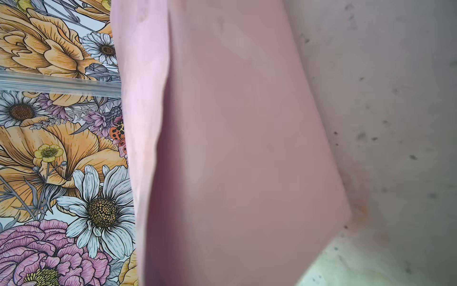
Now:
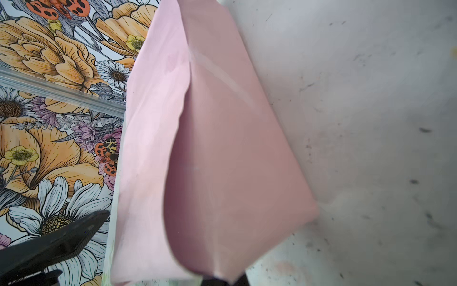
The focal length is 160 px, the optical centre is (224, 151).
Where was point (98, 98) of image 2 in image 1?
[97, 82]
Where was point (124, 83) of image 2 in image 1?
[115, 57]
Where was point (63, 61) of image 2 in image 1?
[49, 47]
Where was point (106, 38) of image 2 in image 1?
[80, 4]
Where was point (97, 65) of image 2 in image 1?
[82, 43]
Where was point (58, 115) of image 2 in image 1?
[66, 108]
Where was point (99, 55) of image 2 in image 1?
[80, 29]
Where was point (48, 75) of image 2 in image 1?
[42, 69]
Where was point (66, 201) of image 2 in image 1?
[100, 186]
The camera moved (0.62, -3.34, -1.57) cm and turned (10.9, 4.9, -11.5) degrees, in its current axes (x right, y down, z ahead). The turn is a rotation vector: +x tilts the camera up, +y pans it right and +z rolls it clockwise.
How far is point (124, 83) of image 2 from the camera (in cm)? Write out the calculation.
In image 1: (115, 57)
Lens distortion: small, but non-square pixels can throw off triangulation
Depth by eye ≈ 58.8 cm
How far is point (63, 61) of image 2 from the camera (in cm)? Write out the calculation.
In image 1: (49, 47)
Lens distortion: small, but non-square pixels can throw off triangulation
Depth by eye ≈ 49.1 cm
